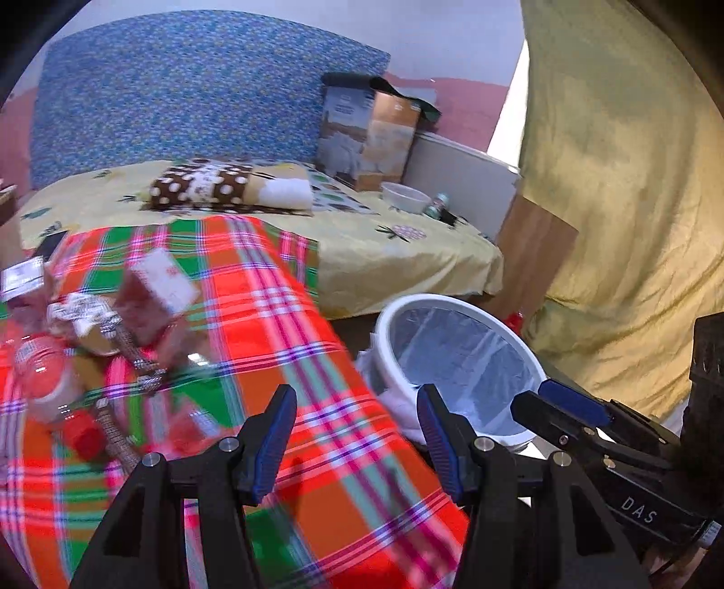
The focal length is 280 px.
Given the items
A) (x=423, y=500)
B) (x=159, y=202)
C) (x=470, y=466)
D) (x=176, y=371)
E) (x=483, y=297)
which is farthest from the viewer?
(x=483, y=297)

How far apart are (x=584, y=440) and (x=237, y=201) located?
31.27 inches

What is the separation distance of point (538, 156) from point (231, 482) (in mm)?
1270

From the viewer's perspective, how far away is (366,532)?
0.136 meters

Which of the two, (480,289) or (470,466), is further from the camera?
(480,289)

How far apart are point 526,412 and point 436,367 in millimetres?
316

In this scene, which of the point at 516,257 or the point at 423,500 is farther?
the point at 516,257

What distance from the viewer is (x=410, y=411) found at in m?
0.231

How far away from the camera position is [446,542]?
0.440 ft

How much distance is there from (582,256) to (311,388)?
108.5 cm

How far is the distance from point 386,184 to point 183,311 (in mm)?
1191

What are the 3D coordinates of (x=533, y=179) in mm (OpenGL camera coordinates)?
(704, 560, -861)

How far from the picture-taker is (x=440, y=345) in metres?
0.425

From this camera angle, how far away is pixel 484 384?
40.8 centimetres

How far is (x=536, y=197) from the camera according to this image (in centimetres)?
87.2

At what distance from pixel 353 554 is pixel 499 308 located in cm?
112.8

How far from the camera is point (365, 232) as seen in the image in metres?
0.755

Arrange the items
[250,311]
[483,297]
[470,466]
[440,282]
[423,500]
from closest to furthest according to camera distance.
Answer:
1. [470,466]
2. [423,500]
3. [250,311]
4. [440,282]
5. [483,297]

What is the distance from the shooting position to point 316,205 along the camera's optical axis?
85.7 centimetres

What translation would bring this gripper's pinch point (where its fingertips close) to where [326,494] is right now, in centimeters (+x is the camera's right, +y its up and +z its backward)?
(-2.0, -7.6, -2.0)

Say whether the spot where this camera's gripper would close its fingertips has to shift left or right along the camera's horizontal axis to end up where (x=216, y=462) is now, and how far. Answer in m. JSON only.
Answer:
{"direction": "left", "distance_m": 0.040}

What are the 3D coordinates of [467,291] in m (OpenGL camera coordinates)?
(0.387, 0.095, -0.946)

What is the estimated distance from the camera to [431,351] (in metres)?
0.429

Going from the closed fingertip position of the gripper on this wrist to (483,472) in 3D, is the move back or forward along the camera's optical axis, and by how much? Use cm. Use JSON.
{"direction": "back", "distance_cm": 6.5}

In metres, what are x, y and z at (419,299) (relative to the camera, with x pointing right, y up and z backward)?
(0.083, 0.025, -0.376)

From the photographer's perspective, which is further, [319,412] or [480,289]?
[480,289]

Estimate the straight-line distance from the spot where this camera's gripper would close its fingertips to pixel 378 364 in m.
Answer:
0.142
